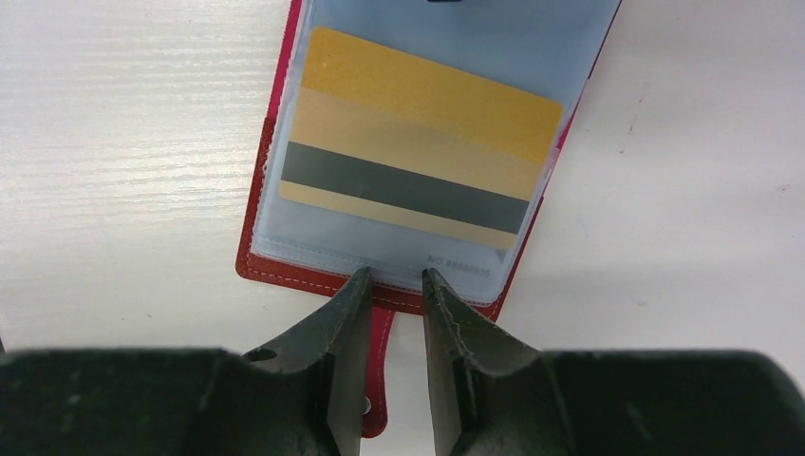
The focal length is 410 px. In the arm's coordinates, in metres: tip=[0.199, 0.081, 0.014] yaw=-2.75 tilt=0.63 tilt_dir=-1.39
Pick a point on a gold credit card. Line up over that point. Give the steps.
Gold credit card: pixel (421, 142)
Spot straight below the gripper: (396, 275)
Gap right in the image ≈ 0.007 m
Gap up in the image ≈ 0.048 m
Image right, in the arm's axes = (cos(yaw), sin(yaw)) = (cos(-2.75), sin(-2.75)) = (-0.924, -0.382)
Image up, in the arm's axes = (-sin(yaw), cos(yaw)) = (0.382, -0.924)
Move = gap right * image right + gap up * image up = 0.007 * (-0.924, -0.382) + 0.048 * (0.382, -0.924) = (0.012, -0.047) m
Target = tip + move = (0.199, 0.081) + (0.012, -0.047) = (0.211, 0.034) m
Distance to move = sqrt(0.012^2 + (-0.047)^2) = 0.049 m
Already lined up (within 0.02 m)? 0.049 >= 0.02, so no
